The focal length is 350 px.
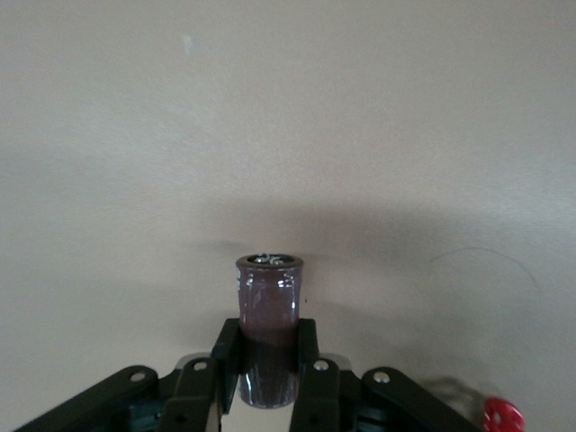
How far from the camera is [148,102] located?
0.629ft

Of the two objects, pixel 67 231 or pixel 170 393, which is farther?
pixel 67 231

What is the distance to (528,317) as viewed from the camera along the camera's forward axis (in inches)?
7.77

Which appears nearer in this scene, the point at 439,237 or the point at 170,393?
the point at 170,393

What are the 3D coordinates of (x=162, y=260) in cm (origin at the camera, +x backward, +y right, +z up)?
(-19.8, -7.3, -2.3)

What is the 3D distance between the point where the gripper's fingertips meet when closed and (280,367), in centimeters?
2.0

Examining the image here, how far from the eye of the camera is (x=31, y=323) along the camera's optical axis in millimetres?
202

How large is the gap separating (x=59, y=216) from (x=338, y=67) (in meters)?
0.18

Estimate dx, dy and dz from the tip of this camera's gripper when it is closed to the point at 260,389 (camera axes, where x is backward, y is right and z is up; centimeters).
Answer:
(2.0, -0.2, -0.8)

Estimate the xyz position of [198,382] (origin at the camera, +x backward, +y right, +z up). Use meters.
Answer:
(-0.108, -0.029, -0.051)

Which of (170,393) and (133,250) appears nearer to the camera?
(170,393)

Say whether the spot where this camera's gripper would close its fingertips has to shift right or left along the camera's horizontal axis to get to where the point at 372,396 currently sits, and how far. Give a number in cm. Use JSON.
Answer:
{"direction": "right", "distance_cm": 3.5}

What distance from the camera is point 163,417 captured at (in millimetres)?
86

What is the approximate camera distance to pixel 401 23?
0.19 meters

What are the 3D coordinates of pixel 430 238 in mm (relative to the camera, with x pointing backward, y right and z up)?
(-195, 78, -11)

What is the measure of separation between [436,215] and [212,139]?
0.431 ft

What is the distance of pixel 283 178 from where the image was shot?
0.636 feet

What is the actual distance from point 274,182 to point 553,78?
16.2 centimetres

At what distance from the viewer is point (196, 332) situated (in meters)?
0.20

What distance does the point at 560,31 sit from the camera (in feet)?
0.61

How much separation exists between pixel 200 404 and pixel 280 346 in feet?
0.19

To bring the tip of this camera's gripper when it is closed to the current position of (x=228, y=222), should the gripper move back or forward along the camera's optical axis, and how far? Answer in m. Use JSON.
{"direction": "forward", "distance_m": 0.032}

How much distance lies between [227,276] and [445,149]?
0.14m

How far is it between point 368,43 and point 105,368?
238 mm

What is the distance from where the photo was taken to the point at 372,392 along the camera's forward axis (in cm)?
10.5
